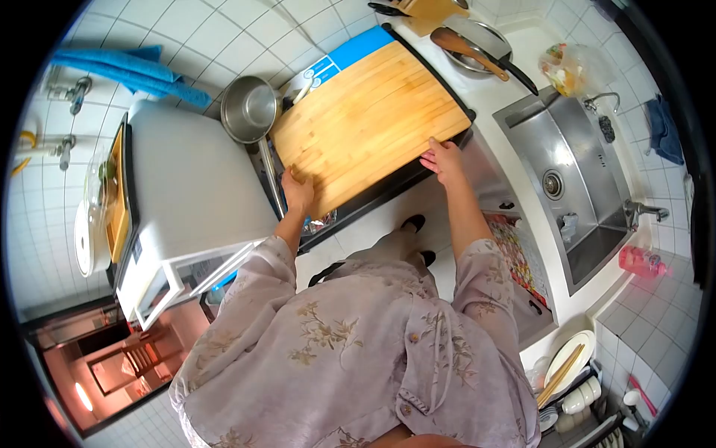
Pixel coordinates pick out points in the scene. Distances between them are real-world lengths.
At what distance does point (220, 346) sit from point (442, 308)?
26.0 centimetres

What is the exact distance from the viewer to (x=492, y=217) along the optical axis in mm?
924

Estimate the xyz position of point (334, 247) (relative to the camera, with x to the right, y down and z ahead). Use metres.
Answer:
(-0.160, 0.098, 1.484)

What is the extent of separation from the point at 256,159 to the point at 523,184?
0.741 metres

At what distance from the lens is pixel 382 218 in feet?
4.200

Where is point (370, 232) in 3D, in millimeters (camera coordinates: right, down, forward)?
(70, 1, 1338)

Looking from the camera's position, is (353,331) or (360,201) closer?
(353,331)

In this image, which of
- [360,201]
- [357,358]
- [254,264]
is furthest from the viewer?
[360,201]

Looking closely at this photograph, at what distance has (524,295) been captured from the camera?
2.507 ft

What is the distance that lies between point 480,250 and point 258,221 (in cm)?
52.0

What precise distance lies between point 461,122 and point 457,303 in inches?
15.06

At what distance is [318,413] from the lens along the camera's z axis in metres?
0.135

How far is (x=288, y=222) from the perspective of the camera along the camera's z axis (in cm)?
44.3

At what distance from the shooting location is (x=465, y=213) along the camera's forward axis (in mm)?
357

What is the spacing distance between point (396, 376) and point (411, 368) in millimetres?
18

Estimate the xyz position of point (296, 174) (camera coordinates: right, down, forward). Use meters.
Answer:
(-0.160, -0.147, 0.564)

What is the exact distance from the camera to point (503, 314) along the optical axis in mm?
260

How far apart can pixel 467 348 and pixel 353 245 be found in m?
1.214

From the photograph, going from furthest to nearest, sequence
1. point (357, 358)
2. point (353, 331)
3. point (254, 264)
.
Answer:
point (254, 264) > point (353, 331) > point (357, 358)

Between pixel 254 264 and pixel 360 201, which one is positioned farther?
pixel 360 201

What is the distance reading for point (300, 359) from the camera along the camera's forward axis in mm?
170

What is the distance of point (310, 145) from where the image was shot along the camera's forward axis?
1.788ft

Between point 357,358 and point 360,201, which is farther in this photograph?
point 360,201
